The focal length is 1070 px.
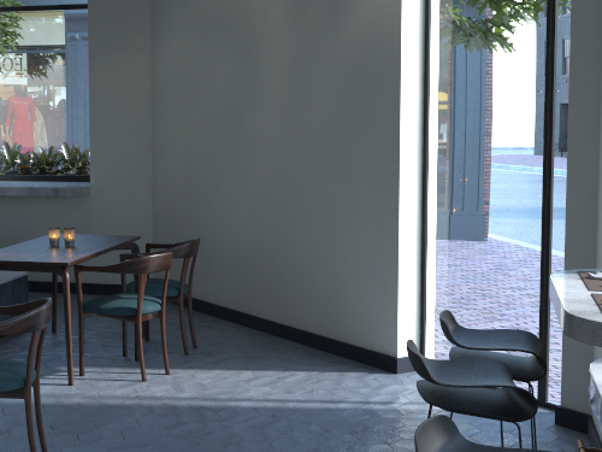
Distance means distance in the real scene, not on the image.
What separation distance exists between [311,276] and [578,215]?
93.8 inches

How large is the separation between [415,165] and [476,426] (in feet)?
5.88

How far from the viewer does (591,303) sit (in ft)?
12.6

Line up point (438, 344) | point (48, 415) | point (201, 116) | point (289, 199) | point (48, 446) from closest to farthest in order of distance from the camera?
1. point (48, 446)
2. point (48, 415)
3. point (438, 344)
4. point (289, 199)
5. point (201, 116)

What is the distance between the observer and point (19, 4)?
1003 cm

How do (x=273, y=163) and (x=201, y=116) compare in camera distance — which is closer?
(x=273, y=163)

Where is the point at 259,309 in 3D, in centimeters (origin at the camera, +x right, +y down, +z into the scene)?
(-32, 63, 818)

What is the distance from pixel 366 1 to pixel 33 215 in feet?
13.8

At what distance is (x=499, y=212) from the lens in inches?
253

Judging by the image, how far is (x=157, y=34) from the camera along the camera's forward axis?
9.26 meters

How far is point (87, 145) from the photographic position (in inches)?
396

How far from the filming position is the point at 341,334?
738 cm

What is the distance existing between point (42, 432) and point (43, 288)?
4.85 metres

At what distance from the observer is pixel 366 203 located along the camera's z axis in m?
7.07

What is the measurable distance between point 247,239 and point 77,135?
2.68 m

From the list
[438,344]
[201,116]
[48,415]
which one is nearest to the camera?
[48,415]

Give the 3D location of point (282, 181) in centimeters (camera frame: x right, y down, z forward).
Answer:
(-14, -33, 784)

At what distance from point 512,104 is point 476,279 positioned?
1.08m

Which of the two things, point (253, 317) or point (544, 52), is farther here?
point (253, 317)

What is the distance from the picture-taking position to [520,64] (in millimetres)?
6226

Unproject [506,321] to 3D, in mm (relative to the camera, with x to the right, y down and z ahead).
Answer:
(1190, 555, 6437)

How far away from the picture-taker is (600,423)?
8.50 feet

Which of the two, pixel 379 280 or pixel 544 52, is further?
pixel 379 280
